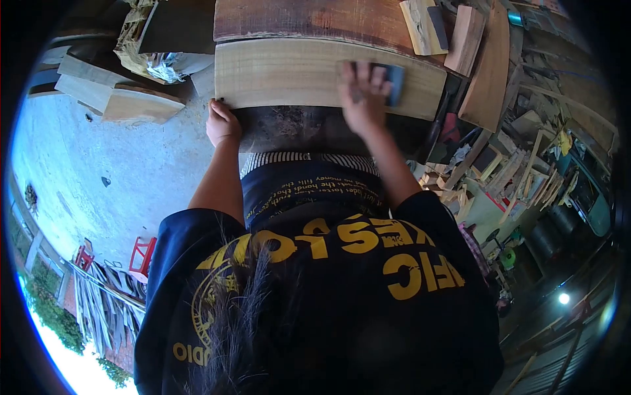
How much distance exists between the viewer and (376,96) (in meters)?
0.371

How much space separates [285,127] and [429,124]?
377 millimetres

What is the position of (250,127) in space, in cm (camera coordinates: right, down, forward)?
(-15.2, -15.8, 41.9)

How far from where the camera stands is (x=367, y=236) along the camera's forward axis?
17.6cm

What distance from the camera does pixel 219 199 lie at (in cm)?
25.6

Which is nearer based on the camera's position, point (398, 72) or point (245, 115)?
point (398, 72)

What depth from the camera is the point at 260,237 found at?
0.166 m

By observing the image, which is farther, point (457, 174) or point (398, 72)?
point (457, 174)

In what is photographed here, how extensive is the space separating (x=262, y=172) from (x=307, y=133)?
138mm

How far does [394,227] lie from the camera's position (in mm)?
191

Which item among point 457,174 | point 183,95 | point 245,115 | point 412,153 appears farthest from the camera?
point 183,95

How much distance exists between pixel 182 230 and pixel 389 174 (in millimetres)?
336

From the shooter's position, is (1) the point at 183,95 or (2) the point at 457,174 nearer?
(2) the point at 457,174

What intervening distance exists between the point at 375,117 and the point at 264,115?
23.5 centimetres

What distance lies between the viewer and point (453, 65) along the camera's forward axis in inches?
12.18

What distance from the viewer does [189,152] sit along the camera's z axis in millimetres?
1204

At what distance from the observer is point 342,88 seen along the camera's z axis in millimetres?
352

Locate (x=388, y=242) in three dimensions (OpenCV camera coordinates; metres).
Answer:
(0.064, 0.040, 0.172)

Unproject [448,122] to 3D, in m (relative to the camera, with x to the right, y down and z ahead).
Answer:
(0.351, -0.202, 0.431)

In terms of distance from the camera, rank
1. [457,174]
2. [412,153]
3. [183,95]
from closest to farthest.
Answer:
1. [412,153]
2. [457,174]
3. [183,95]

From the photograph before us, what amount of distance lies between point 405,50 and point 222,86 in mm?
391

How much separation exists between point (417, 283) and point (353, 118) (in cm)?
31.2

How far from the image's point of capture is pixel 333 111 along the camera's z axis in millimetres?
424
